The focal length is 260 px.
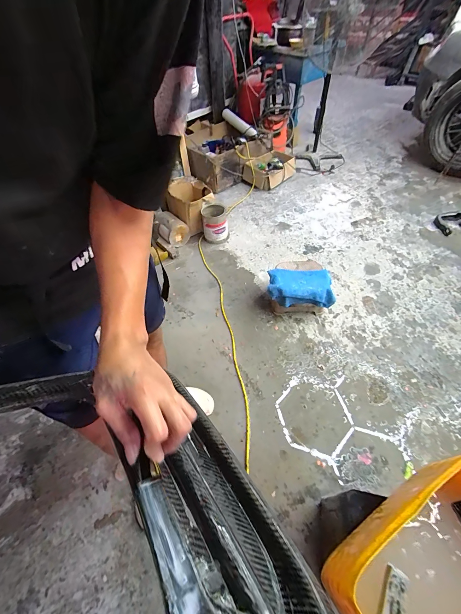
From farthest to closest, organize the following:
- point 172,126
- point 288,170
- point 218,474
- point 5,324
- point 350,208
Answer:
point 288,170
point 350,208
point 5,324
point 218,474
point 172,126

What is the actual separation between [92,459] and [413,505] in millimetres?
1020

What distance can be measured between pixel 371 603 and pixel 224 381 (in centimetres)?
79.9

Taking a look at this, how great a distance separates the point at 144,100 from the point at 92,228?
16.3 centimetres

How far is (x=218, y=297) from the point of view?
1.502 meters

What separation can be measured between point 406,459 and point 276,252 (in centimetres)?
123.0

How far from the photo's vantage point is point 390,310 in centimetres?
137.0

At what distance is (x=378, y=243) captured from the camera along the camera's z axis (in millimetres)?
1748

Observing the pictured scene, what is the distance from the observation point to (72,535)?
0.866 metres

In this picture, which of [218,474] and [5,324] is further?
[5,324]

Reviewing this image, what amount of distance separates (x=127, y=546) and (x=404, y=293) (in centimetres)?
164.7

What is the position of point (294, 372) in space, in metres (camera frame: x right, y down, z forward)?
(0.290, 0.295, 1.193)

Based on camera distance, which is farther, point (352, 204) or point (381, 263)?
point (352, 204)

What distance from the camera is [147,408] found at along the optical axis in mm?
259

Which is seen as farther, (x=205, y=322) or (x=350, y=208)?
(x=350, y=208)

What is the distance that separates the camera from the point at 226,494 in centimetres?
31.1

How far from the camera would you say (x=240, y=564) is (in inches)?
9.17

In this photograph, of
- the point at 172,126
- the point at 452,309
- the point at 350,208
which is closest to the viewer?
the point at 172,126

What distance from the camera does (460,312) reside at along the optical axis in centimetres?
131.1

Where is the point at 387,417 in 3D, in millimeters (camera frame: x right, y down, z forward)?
(625, 437, 1047)

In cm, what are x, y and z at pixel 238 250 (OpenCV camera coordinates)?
(5.0, -37.6, 174.8)

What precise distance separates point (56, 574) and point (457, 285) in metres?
2.093

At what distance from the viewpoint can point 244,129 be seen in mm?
2400
